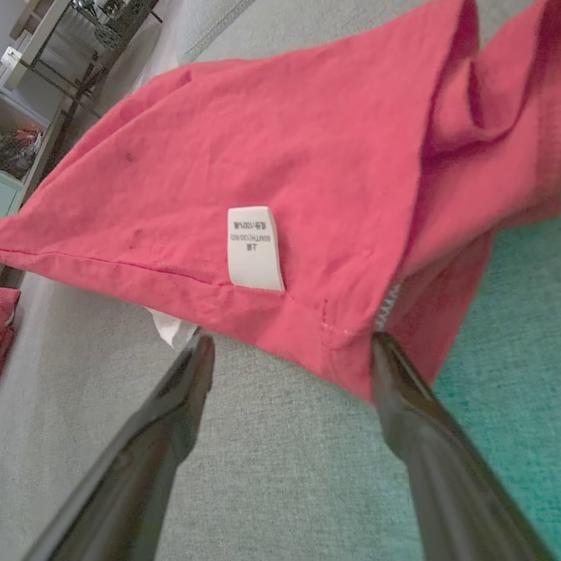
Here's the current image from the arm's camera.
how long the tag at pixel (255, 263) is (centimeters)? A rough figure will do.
about 3 centimeters

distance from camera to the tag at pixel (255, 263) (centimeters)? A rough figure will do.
about 15 centimeters

